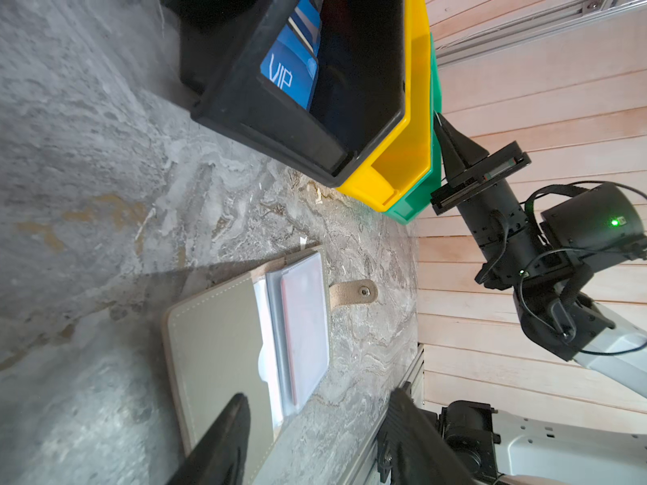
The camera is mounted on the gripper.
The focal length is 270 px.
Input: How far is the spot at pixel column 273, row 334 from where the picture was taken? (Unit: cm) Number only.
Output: 17.1
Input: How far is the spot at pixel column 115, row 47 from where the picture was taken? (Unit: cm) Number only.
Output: 10.5
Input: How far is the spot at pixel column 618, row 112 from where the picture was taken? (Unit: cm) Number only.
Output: 59.4
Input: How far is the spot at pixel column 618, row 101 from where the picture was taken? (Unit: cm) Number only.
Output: 59.4
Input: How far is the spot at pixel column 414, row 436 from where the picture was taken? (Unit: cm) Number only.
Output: 7.0
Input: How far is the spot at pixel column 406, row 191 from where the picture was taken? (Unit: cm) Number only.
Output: 29.9
